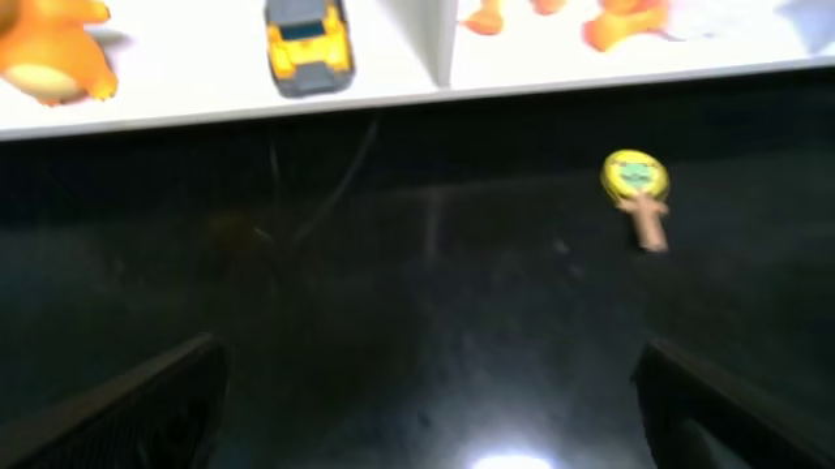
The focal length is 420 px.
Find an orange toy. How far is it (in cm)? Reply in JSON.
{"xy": [630, 24], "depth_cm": 36.3}
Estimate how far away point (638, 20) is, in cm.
36.2
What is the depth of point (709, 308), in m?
0.372
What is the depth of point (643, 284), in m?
0.380
